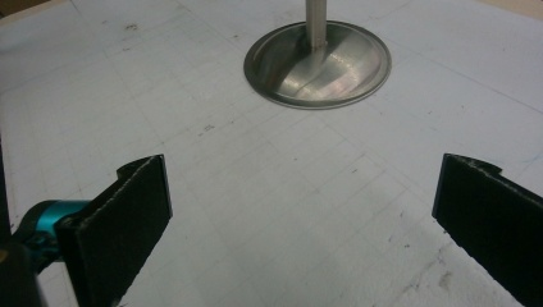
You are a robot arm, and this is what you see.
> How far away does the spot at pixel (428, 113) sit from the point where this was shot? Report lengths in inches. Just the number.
9.0
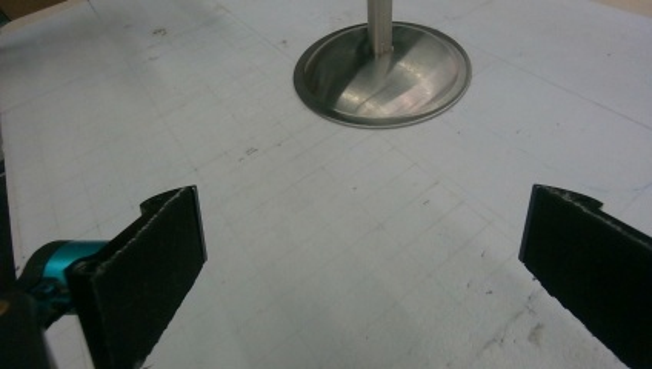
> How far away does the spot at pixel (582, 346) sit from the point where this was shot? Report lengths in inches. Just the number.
5.8
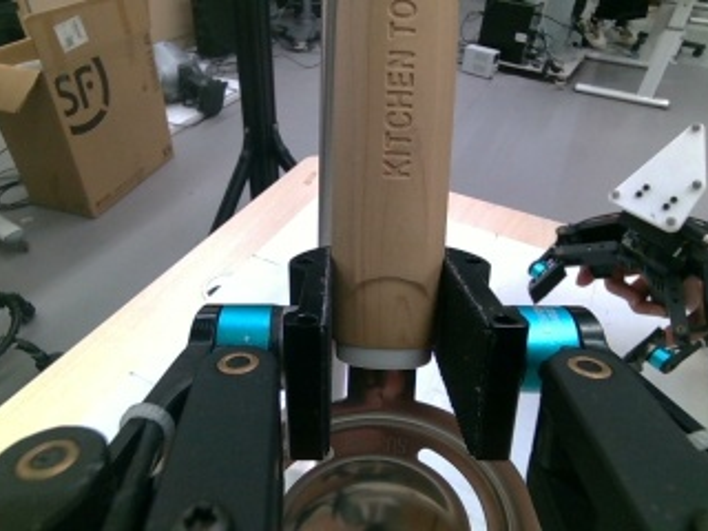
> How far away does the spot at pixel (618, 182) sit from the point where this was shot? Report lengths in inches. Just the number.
83.7
